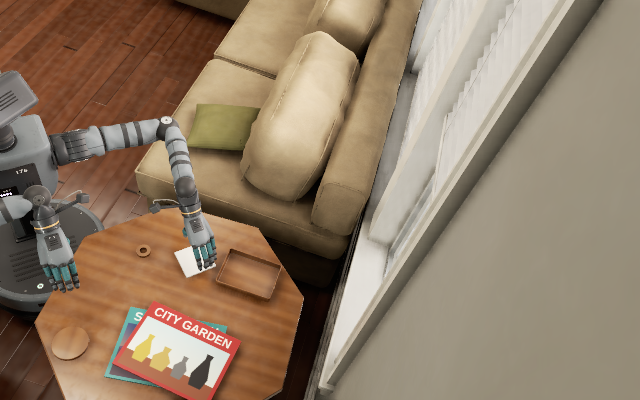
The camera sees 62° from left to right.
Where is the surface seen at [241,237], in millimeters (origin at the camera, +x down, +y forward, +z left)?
(127, 1789, 265)

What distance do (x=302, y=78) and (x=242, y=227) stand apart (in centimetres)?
58.4

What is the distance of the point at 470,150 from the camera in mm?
812

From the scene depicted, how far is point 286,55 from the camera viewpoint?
2507 mm

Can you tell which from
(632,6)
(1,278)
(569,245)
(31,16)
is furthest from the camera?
(31,16)

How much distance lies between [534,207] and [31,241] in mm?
1921

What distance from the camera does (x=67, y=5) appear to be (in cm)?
312.1

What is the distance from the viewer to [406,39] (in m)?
2.298

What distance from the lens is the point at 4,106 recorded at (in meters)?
1.305

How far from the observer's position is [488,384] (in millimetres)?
501

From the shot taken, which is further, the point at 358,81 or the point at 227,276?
the point at 358,81

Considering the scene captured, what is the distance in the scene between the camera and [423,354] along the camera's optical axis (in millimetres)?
747

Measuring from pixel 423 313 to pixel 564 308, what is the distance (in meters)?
0.421

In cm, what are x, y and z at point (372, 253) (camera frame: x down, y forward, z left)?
(18.2, 180.2, -17.9)

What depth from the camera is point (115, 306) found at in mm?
1561

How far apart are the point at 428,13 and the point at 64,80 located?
1938 millimetres

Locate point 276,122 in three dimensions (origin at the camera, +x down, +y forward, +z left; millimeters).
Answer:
(-261, 1782, 146)

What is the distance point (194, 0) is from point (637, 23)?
3.145 metres

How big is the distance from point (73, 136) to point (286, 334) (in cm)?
85.7

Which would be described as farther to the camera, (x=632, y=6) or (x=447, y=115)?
(x=447, y=115)

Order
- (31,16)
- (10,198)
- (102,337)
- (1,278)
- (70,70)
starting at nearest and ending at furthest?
(10,198)
(102,337)
(1,278)
(70,70)
(31,16)

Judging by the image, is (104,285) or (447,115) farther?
(104,285)

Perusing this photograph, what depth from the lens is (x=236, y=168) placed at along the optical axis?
2.034 metres
